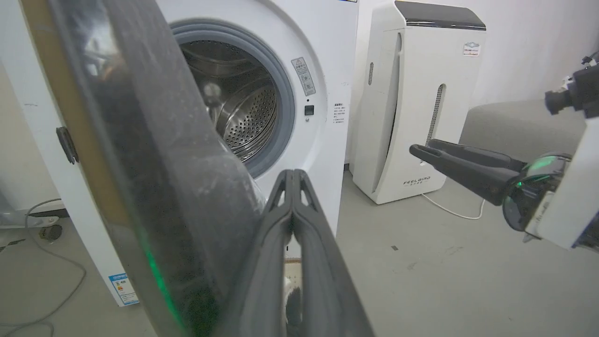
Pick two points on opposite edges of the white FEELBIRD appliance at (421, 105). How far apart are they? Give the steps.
True span ~ 41.1 cm
Endpoints: (361, 96), (467, 113)
Apparent span = sqrt((467 - 361)**2 + (113 - 96)**2) = 107 px
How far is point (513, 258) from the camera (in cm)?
71.8
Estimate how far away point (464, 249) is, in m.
0.76
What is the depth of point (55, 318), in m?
0.55
